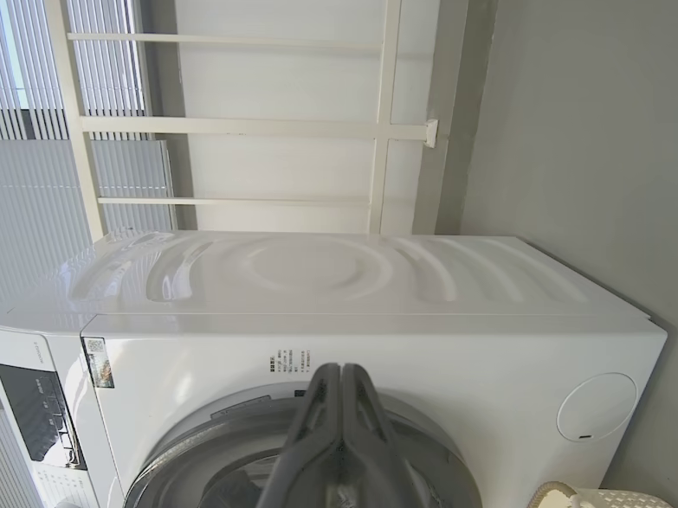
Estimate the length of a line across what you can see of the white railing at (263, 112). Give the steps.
True size ≈ 81.2 cm
Endpoints: (66, 117), (390, 110)
Size in the image = sqrt((390 - 66)^2 + (117 - 110)^2) = 324 px
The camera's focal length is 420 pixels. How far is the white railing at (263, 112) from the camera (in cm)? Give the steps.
Distance from the camera = focal length * true size / size in the image = 420 * 81.2 / 324 = 105.3 cm
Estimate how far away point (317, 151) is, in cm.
115.0
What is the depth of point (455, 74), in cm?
101.4
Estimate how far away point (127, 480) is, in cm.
52.5
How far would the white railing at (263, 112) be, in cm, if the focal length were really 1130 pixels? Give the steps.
Distance from the camera = focal length * true size / size in the image = 1130 * 81.2 / 324 = 283.2 cm
